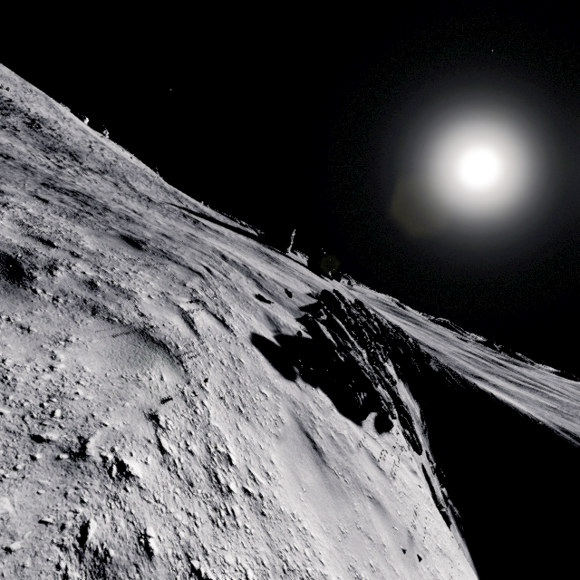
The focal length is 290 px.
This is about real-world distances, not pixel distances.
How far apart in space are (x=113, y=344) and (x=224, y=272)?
712 cm

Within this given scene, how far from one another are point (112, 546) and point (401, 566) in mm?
3944

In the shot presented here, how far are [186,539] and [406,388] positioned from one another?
26.6m

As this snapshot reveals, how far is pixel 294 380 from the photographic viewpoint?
222 inches

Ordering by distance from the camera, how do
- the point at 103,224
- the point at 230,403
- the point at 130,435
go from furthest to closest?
the point at 103,224 → the point at 230,403 → the point at 130,435

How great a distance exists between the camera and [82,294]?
3.24 m

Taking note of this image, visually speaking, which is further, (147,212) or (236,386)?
(147,212)

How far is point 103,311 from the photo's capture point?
3121 mm

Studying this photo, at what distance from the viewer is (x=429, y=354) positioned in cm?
3841

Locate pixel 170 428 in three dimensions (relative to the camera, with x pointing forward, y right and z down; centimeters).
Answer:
(223, -92, 106)

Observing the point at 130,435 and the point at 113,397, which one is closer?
the point at 130,435

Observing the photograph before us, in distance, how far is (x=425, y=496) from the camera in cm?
607

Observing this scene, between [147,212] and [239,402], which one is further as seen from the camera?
[147,212]

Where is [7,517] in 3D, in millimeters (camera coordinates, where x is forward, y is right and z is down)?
(1194, -1163, 939)

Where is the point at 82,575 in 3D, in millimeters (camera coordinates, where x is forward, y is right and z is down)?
(1174, -842, 1157)

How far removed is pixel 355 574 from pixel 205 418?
2264 millimetres

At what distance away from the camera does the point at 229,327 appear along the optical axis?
5.26 meters

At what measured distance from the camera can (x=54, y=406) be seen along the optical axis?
1.78 metres

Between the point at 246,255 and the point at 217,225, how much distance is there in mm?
23212

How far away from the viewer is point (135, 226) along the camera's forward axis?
977cm

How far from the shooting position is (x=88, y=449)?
64.1 inches

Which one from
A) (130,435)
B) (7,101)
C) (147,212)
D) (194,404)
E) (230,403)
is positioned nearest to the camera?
(130,435)

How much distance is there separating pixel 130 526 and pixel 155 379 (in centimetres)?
119
